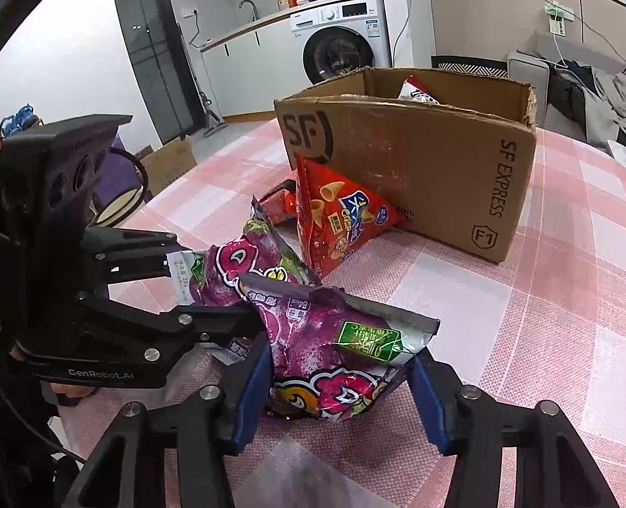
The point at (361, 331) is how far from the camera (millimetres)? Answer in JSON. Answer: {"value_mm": 106}
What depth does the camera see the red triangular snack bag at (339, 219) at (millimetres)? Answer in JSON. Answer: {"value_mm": 195}
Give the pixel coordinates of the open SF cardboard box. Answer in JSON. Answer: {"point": [418, 159]}
